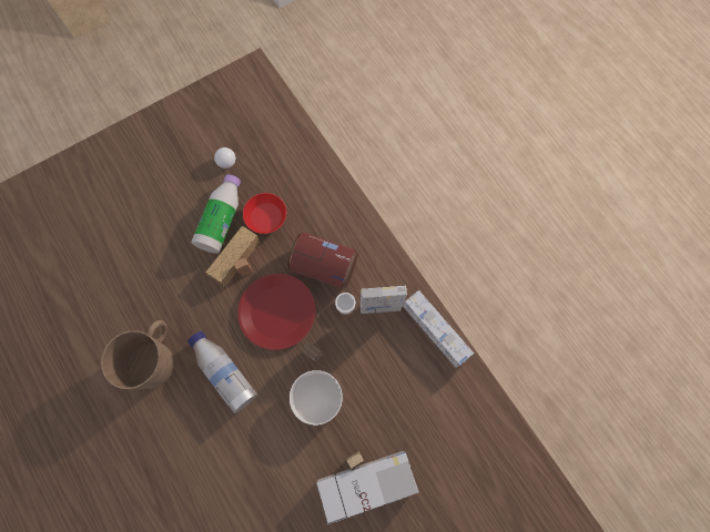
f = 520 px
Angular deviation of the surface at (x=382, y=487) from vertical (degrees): 90°
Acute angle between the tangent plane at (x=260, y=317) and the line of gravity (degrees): 90°
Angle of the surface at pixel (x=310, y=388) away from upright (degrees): 90°
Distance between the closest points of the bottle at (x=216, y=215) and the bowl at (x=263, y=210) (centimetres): 1.4 cm
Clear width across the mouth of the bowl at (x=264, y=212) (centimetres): 8.0 cm
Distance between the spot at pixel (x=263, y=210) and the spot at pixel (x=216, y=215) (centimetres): 9.3 cm
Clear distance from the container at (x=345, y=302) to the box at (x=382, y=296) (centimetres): 0.9 cm
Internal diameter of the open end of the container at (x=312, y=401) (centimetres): 8.5 cm
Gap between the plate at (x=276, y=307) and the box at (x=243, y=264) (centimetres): 2.0 cm
